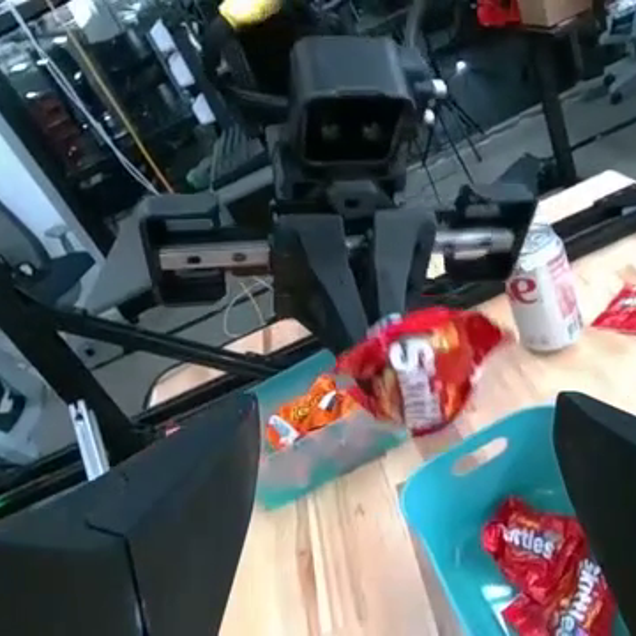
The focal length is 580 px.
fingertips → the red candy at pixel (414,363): 8 centimeters
